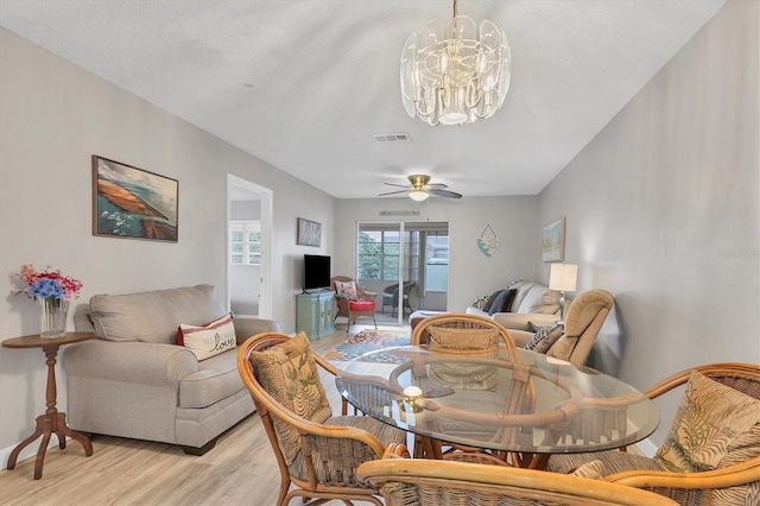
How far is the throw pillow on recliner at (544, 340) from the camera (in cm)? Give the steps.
Edge pixels: (559, 323), (533, 351)
True size ≈ 30.5 cm
Apparent size = sqrt((559 - 533)^2 + (351 - 323)^2) = 38 px
Focal length ≈ 390 px
Depth = focal length * true size / apparent size = 390 * 30.5 / 38 = 313.0 cm
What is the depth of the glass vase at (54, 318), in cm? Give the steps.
Edge pixels: (52, 297), (52, 338)
True size ≈ 24.3 cm
Apparent size = 338 - 297 = 41 px
Depth = focal length * true size / apparent size = 390 * 24.3 / 41 = 231.1 cm
